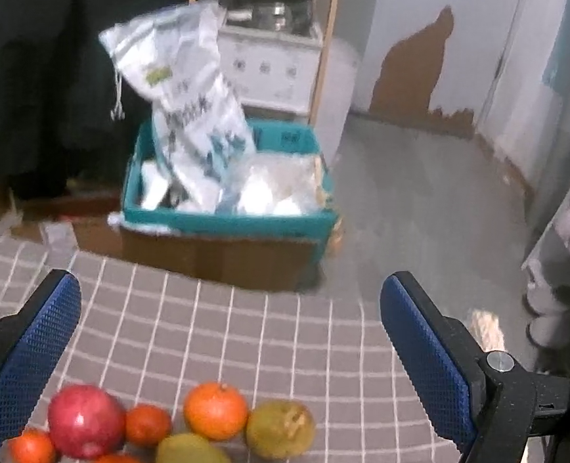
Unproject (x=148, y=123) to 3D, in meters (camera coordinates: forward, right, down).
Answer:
(0.729, -0.262, -0.206)

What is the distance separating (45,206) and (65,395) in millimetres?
689

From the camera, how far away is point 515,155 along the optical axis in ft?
5.301

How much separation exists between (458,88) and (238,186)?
1456 millimetres

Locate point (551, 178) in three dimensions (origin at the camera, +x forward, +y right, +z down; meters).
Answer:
(1.261, 1.000, -0.150)

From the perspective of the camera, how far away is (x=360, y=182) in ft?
4.566

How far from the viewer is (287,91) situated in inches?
32.06

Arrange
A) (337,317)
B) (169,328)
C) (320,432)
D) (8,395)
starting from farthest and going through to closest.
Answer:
1. (337,317)
2. (169,328)
3. (320,432)
4. (8,395)

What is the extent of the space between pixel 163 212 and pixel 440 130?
1591 mm

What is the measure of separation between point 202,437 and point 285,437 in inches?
2.98

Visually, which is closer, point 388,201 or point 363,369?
point 363,369

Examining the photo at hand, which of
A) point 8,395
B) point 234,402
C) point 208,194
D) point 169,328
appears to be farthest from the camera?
point 208,194

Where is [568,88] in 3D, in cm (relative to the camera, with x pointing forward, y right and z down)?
(115.2, 106.3, -46.0)

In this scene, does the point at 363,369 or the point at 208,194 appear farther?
the point at 208,194

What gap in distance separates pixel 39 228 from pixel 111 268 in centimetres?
45.3

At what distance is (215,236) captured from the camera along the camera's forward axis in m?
0.645

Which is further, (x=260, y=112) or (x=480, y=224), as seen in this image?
(x=480, y=224)

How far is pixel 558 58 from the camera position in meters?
1.282

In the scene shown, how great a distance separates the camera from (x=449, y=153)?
1.676 m

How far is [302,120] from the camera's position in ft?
2.854

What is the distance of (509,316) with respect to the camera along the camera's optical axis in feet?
3.443

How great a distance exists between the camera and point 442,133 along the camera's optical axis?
1.812 m

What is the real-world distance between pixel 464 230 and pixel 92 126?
1.175 metres
